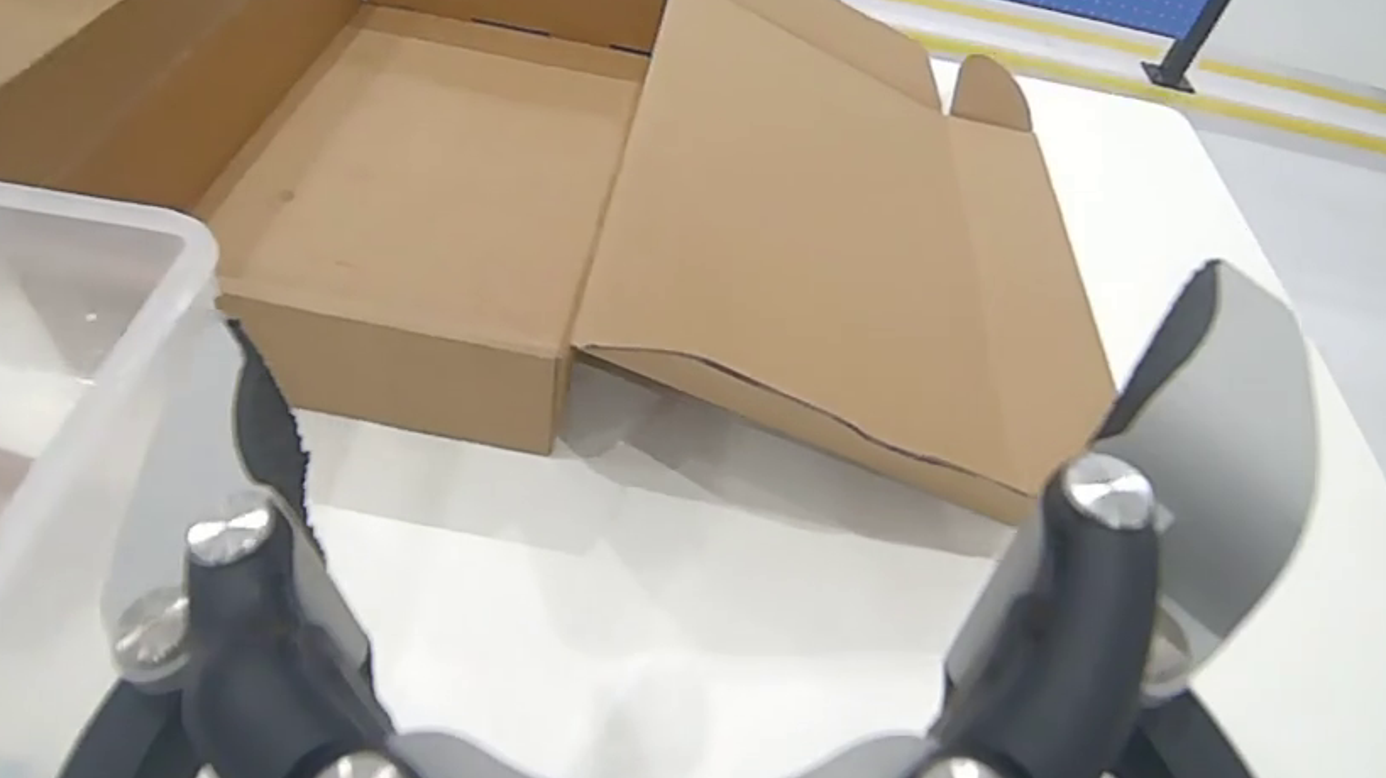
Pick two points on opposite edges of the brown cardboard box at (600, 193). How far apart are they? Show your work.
Physical size ≈ 48.7 cm
Opposite edges: (124, 124), (1074, 262)
Apparent size = √((1074 - 124)² + (262 - 124)²) = 960 px
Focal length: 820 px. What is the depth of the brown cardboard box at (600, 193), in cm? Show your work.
Distance from the camera = focal length × physical size / apparent size = 820 × 48.7 / 960 = 41.6 cm
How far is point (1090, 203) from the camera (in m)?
0.507
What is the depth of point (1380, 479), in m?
0.386
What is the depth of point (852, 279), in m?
0.378
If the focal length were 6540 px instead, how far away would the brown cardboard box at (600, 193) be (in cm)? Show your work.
Distance from the camera = focal length × physical size / apparent size = 6540 × 48.7 / 960 = 331.8 cm
